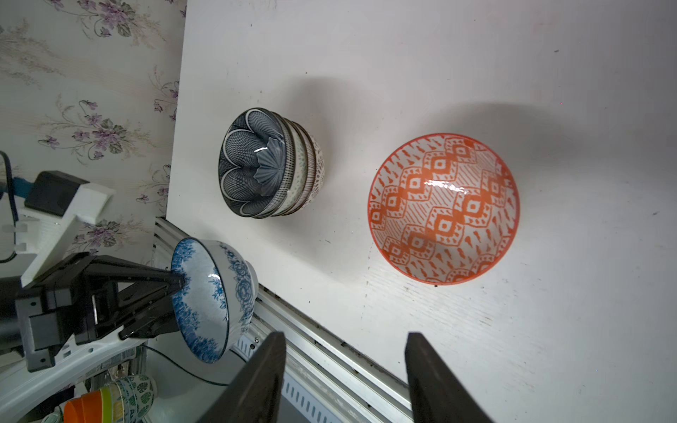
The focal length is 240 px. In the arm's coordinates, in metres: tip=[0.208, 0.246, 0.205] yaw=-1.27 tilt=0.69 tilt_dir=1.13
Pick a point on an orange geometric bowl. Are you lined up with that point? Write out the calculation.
Orange geometric bowl: pixel (443, 194)
Spot straight below the gripper: (419, 270)
Error right in the picture ≈ 0.011 m
Error up in the picture ≈ 0.063 m
Picture right, in the arm's axes = (cos(yaw), sin(yaw)) = (cos(-1.27), sin(-1.27)) = (0.296, -0.955)
Picture up, in the arm's axes = (-sin(yaw), cos(yaw)) = (0.955, 0.296)
Move = error right * picture right + error up * picture up = 0.011 * (0.296, -0.955) + 0.063 * (0.955, 0.296) = (0.063, 0.008) m
New position = tip + move = (0.208, 0.246) + (0.063, 0.008) = (0.271, 0.254) m
Distance to move = sqrt(0.063^2 + 0.008^2) = 0.064 m
Lined up (within 0.02 m)? 0.064 >= 0.02, so no
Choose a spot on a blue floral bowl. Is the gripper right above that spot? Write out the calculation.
Blue floral bowl: pixel (257, 147)
Spot straight below the gripper: (419, 270)
Error right in the picture ≈ -0.203 m
Error up in the picture ≈ 0.122 m
Picture right, in the arm's axes = (cos(yaw), sin(yaw)) = (cos(-1.27), sin(-1.27)) = (0.296, -0.955)
Picture up, in the arm's axes = (-sin(yaw), cos(yaw)) = (0.955, 0.296)
Move = error right * picture right + error up * picture up = -0.203 * (0.296, -0.955) + 0.122 * (0.955, 0.296) = (0.056, 0.230) m
New position = tip + move = (0.208, 0.246) + (0.056, 0.230) = (0.264, 0.476) m
Distance to move = sqrt(0.056^2 + 0.230^2) = 0.237 m
Lined up (within 0.02 m)? 0.237 >= 0.02, so no
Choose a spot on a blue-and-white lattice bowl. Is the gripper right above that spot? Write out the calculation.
Blue-and-white lattice bowl: pixel (215, 298)
Spot straight below the gripper: (419, 270)
Error right in the picture ≈ -0.223 m
Error up in the picture ≈ -0.052 m
Picture right, in the arm's axes = (cos(yaw), sin(yaw)) = (cos(-1.27), sin(-1.27)) = (0.296, -0.955)
Picture up, in the arm's axes = (-sin(yaw), cos(yaw)) = (0.955, 0.296)
Move = error right * picture right + error up * picture up = -0.223 * (0.296, -0.955) + (-0.052) * (0.955, 0.296) = (-0.116, 0.198) m
New position = tip + move = (0.208, 0.246) + (-0.116, 0.198) = (0.092, 0.444) m
Distance to move = sqrt((-0.116)^2 + 0.198^2) = 0.229 m
Lined up (within 0.02 m)? 0.229 >= 0.02, so no
